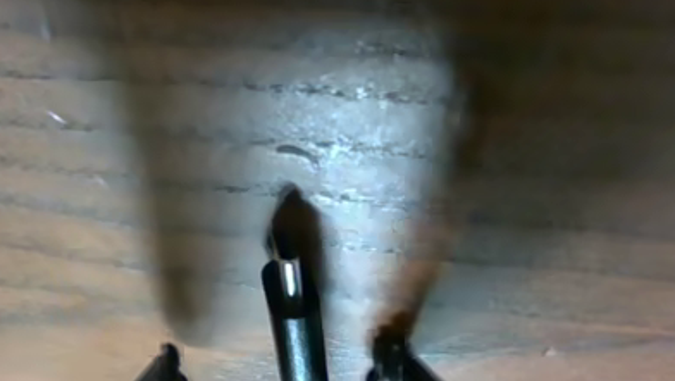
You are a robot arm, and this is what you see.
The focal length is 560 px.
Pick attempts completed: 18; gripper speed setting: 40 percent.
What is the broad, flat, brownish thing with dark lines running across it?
It appears to be a wooden surface, such as a tabletop.
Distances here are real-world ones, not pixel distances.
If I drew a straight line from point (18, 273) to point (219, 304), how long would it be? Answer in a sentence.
The distance separating point (18, 273) and point (219, 304) is roughly 32 mm.
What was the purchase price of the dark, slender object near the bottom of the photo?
The photo cannot show that.
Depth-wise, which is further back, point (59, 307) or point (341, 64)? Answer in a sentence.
Between point (59, 307) and point (341, 64), the object deeper in the scene is point (59, 307).
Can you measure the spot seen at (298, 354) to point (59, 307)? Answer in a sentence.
The distance of the spot seen at (298, 354) from point (59, 307) is about 42 mm.
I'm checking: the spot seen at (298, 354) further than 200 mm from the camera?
No.
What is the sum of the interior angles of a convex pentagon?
The interior angles of a convex pentagon sum to 540 degrees.
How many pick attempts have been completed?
A total of 18 pick attempts have been completed.
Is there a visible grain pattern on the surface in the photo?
Yes, there is.
